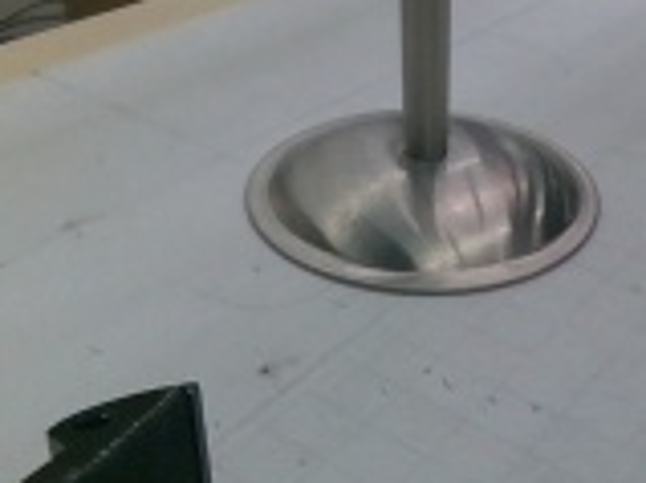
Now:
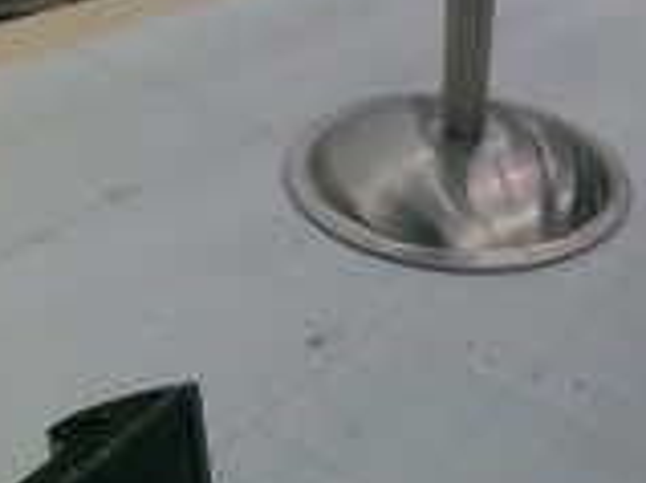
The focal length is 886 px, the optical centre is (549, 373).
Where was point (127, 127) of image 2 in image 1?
[90, 155]
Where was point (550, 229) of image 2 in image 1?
[516, 247]
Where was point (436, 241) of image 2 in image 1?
[401, 264]
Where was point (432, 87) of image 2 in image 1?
[395, 105]
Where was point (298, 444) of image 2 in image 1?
[244, 477]
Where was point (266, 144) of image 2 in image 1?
[229, 168]
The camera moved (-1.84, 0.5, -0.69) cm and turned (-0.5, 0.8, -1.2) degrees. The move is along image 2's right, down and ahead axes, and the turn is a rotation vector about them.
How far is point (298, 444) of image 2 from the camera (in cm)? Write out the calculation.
Same point in image 1: (244, 477)
Lens distortion: small
With the camera's turn undone = (244, 477) rotated by (0.5, -0.8, 1.2) degrees = (228, 463)
Parallax in x = 228 − 298 = -70 px
Pixels from centre = 228 − 549 = -321 px
Depth = (focal length × move right − pixels from centre × move ahead) ÷ parallax = (886 × (-1.84) − (-321) × (-0.69)) ÷ (-70) = (-1630.24 − 221.49) ÷ (-70) = -1851.73 ÷ (-70) = 26.5 cm
